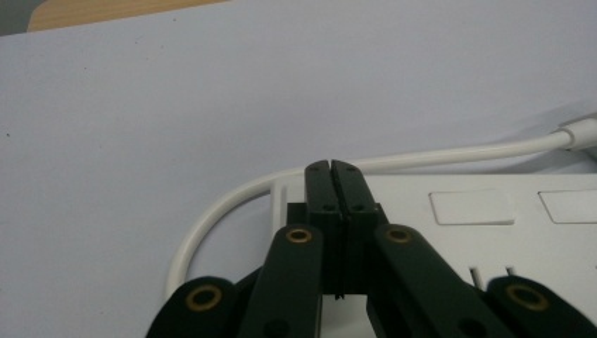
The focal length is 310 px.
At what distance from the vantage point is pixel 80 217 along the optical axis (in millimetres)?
142

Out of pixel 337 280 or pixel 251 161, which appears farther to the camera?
pixel 251 161

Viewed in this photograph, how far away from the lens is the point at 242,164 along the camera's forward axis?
0.523 ft

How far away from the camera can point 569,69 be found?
203mm

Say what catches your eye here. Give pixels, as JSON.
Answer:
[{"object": "curving cable", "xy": [233, 202]}]

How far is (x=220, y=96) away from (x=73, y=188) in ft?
0.299

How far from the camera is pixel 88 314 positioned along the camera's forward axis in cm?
11.9

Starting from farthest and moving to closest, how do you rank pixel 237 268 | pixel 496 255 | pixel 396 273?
pixel 237 268 > pixel 496 255 > pixel 396 273

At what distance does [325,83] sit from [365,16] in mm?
85

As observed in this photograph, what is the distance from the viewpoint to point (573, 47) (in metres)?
0.216

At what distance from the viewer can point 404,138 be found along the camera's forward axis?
0.170 meters

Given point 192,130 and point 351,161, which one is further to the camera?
point 192,130

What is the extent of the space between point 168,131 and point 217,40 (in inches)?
3.42

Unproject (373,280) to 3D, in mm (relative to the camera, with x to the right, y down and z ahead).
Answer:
(18, 27, 72)

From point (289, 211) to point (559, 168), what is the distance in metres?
0.157

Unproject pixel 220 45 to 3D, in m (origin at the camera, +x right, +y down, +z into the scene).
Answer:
(-0.055, -0.087, 0.214)

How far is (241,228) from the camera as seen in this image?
0.459ft

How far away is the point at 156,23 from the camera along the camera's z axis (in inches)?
9.01
